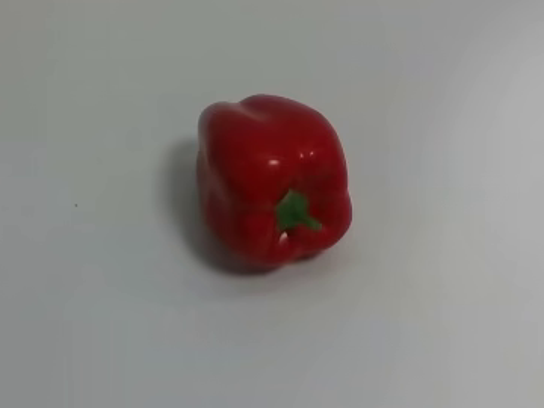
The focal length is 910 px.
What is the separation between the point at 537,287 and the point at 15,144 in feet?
0.922

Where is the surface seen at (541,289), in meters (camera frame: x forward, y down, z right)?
(0.451, 0.042, 0.131)

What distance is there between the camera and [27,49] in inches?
21.18

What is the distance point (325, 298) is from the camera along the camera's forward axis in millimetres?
443

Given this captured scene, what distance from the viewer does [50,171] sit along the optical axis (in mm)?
481

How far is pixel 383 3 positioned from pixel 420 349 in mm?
253

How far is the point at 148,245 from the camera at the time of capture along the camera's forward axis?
0.455 metres

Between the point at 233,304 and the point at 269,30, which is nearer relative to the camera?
the point at 233,304

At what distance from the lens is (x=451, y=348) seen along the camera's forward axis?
0.429 m

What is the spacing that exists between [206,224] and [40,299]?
8.7 cm

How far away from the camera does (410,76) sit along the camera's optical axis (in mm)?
546

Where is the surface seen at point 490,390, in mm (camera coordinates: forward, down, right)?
(415, 84, 98)

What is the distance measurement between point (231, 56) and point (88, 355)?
8.47 inches

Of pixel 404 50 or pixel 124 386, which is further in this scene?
pixel 404 50

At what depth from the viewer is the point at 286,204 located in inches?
16.61

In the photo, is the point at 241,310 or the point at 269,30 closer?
the point at 241,310

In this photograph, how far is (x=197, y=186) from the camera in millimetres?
481

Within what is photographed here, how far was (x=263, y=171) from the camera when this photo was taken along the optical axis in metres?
0.412

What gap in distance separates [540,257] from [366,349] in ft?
0.347

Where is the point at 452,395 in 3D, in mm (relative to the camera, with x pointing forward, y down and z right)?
(413, 86, 81)
